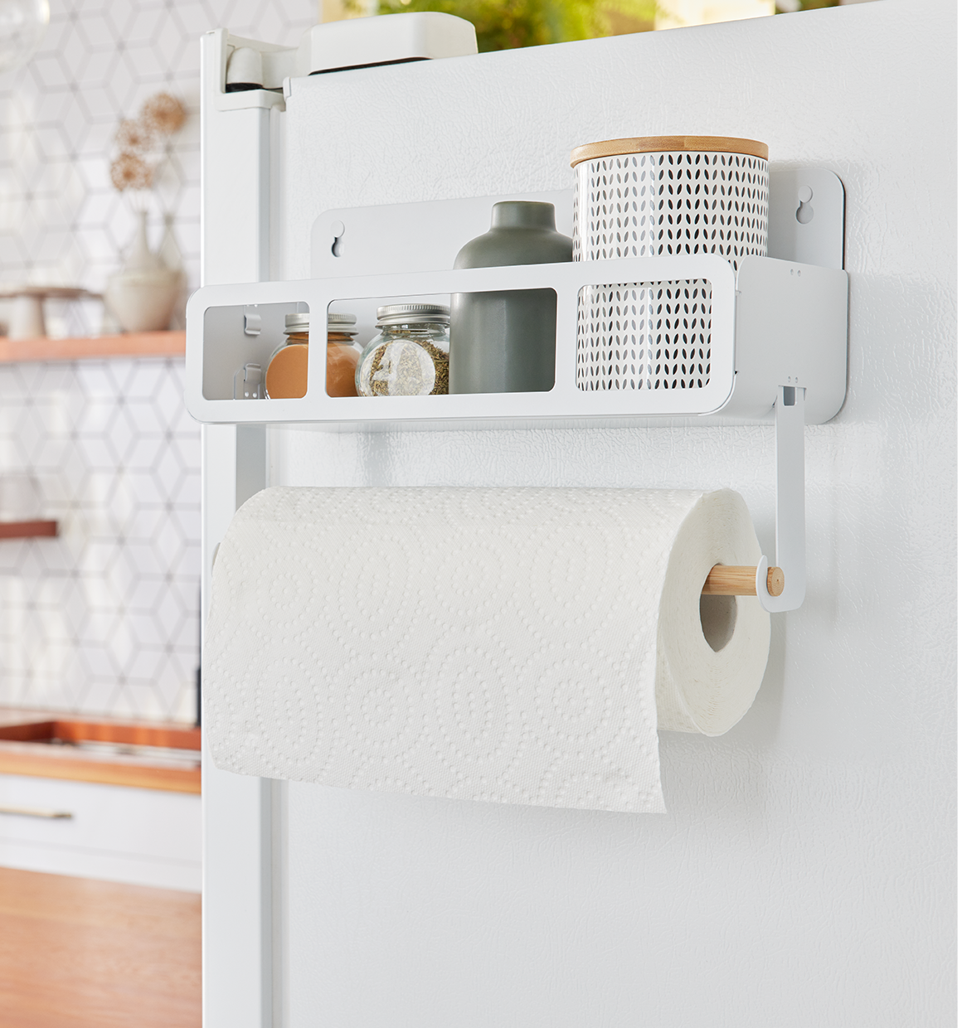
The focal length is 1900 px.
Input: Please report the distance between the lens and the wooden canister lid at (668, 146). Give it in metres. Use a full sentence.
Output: The wooden canister lid at (668, 146) is at a depth of 0.944 m.
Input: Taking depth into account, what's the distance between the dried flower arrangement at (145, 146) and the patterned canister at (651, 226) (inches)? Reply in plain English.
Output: Straight-line distance, the dried flower arrangement at (145, 146) to the patterned canister at (651, 226): 67.6 in.
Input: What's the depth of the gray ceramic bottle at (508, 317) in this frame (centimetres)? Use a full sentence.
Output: The gray ceramic bottle at (508, 317) lies at roughly 99.0 cm from the camera.
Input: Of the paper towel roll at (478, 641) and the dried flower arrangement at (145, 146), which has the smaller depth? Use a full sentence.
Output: In this photo, of the paper towel roll at (478, 641) and the dried flower arrangement at (145, 146), the one closer to the camera is the paper towel roll.
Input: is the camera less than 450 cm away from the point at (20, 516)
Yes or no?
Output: Yes.
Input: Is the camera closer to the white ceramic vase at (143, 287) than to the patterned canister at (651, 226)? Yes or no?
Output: No.
